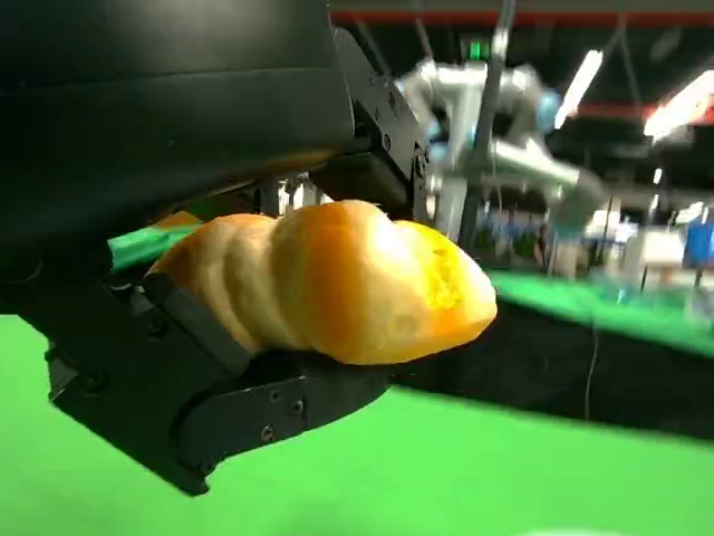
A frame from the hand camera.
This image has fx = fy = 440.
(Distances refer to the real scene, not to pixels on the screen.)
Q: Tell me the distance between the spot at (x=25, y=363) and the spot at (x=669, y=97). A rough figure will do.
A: 561 cm
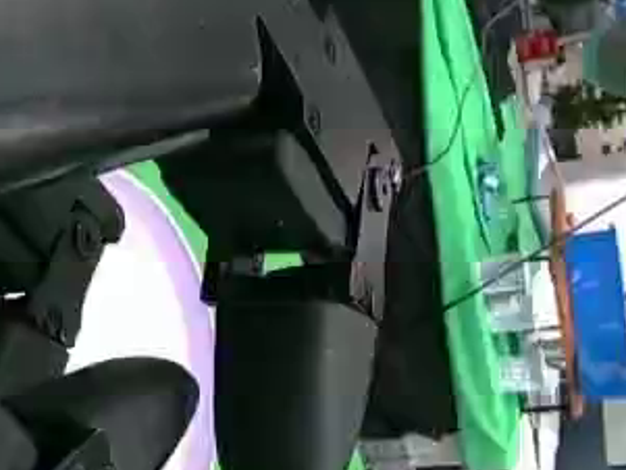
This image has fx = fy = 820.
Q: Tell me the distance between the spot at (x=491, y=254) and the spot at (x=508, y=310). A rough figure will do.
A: 11 cm
